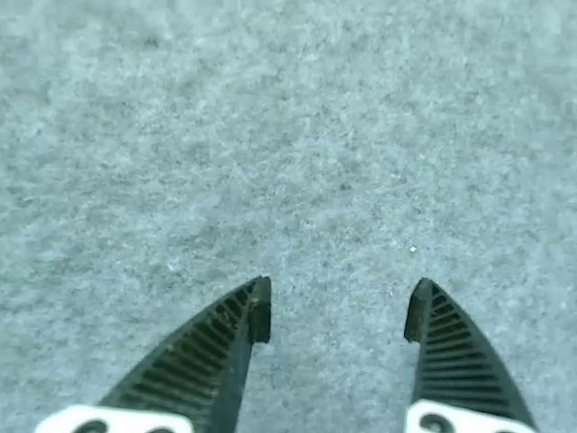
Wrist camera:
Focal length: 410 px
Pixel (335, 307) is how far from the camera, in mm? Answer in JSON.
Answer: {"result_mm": 138}
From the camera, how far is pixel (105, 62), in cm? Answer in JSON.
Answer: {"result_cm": 13.6}
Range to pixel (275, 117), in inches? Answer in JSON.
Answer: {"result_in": 5.6}
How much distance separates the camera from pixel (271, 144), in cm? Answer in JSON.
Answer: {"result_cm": 14.1}
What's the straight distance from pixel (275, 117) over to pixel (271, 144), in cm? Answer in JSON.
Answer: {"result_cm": 1.0}
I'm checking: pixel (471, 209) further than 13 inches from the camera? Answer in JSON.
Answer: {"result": false}
